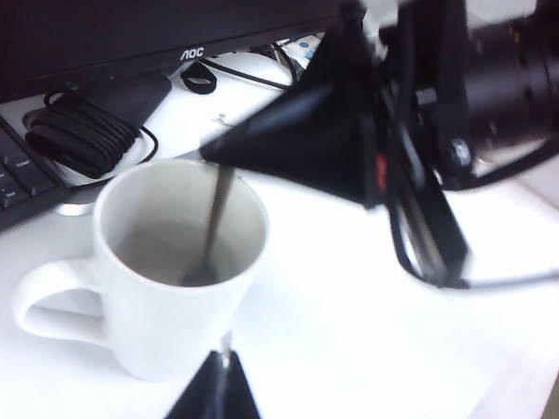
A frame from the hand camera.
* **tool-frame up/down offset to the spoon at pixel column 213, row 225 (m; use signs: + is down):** 0.053
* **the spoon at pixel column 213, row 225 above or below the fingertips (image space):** above
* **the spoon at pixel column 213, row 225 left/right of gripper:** left
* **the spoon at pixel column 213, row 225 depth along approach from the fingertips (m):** 0.138
